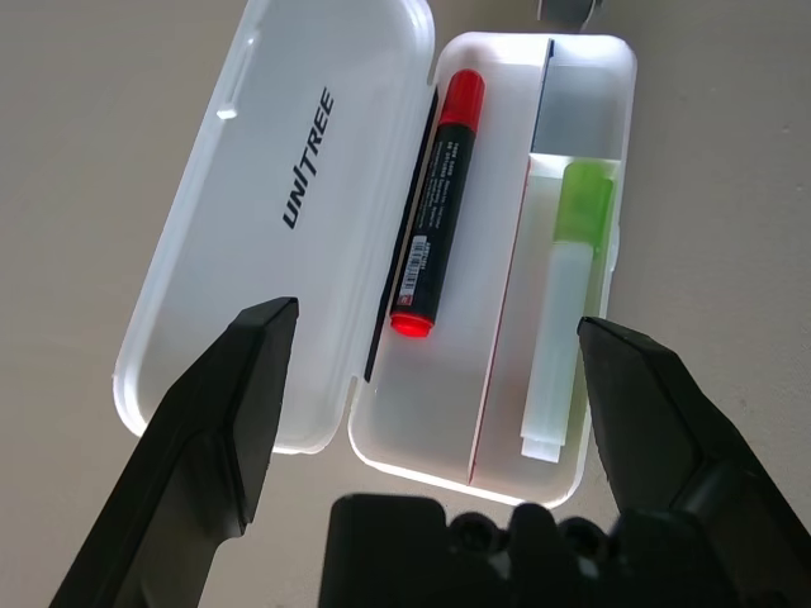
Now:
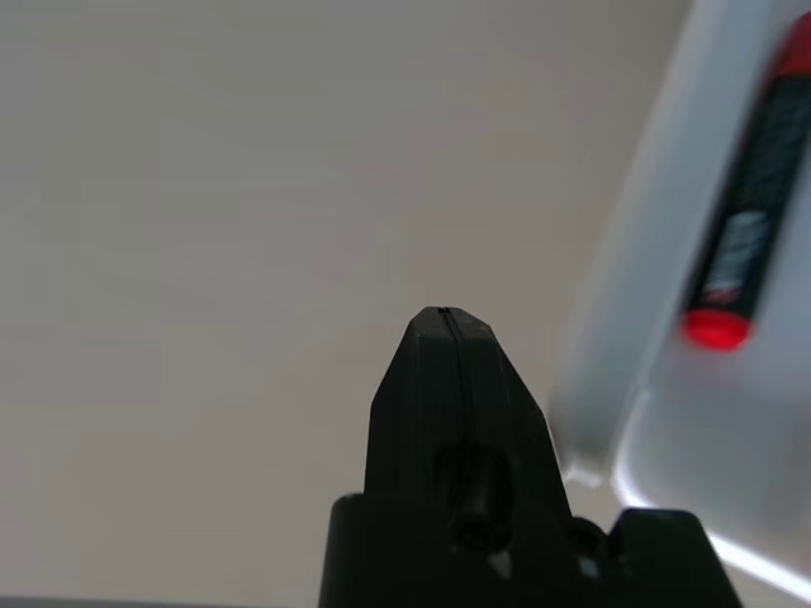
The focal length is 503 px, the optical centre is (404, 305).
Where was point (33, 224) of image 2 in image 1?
out of view
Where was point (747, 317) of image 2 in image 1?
[428, 310]
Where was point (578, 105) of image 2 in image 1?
hidden
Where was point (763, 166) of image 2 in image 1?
[431, 196]
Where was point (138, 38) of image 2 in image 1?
out of view
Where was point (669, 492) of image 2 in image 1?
[390, 446]
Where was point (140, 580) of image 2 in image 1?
out of view
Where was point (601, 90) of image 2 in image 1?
hidden
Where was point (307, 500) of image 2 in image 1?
hidden
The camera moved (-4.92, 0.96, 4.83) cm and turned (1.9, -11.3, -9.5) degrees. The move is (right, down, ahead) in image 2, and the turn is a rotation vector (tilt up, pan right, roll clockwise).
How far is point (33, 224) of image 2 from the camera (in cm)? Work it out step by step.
In image 1: out of view, so can't triangulate
Estimated depth ≈ 30.2 cm
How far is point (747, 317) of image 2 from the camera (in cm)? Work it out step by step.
In image 1: (428, 310)
Lens distortion: small
With the camera's turn undone = (428, 310) rotated by (-1.9, 11.3, 9.5) degrees = (527, 339)
Parallax in x = 527 - 747 = -220 px
Pixels from centre = 527 - 404 = 123 px
Depth = (focal length * move right - pixels from centre * move ahead) / parallax = (503 * (-4.92) - 123 * 4.83) / (-220) = (-2474.76 - 594.09) / (-220) = -3068.85 / (-220) = 13.9 cm
